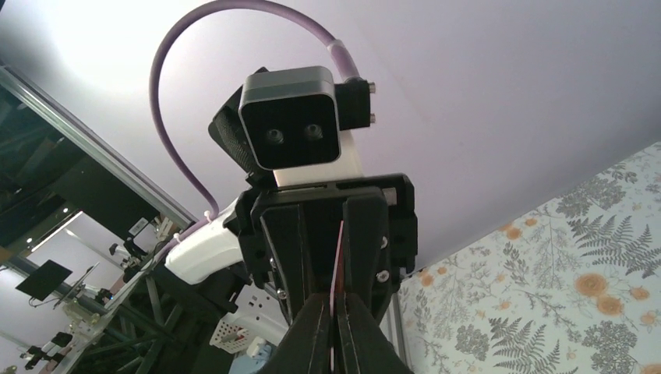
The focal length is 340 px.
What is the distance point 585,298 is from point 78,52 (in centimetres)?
95.3

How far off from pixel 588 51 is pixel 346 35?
0.420m

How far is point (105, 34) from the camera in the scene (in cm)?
59.2

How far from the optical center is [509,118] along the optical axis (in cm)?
64.2

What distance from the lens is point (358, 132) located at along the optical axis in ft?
2.206

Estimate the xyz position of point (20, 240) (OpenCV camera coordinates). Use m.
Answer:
(-2.945, 0.476, 3.135)

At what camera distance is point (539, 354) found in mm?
489

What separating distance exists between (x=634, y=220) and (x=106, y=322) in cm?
334.4

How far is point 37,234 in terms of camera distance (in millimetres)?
3250

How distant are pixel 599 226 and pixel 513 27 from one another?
368mm

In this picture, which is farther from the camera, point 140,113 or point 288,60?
point 140,113

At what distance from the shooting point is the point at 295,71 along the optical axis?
0.154 meters

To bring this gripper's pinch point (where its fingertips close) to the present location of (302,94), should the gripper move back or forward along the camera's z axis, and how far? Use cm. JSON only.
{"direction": "forward", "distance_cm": 4.5}

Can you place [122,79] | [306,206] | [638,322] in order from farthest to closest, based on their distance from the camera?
1. [122,79]
2. [638,322]
3. [306,206]

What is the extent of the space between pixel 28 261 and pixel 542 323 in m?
4.027

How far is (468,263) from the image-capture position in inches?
27.43

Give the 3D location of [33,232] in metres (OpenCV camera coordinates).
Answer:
(-2.923, 0.417, 3.247)

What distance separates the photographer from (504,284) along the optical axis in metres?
0.606

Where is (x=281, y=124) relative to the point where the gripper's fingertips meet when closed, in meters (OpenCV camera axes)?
(-0.025, -0.063, 0.055)

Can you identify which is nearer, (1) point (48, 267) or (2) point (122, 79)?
(2) point (122, 79)

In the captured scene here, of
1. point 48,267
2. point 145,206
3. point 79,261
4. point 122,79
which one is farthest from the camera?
point 79,261

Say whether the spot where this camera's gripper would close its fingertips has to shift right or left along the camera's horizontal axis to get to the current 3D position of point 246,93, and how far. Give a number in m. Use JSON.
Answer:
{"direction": "left", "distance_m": 0.039}

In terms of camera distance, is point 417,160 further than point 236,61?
Yes

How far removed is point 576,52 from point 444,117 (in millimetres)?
239

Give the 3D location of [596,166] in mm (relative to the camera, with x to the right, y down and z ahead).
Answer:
(543, -49, 680)

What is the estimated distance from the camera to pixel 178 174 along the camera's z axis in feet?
2.428

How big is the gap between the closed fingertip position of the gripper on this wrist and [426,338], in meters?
0.624
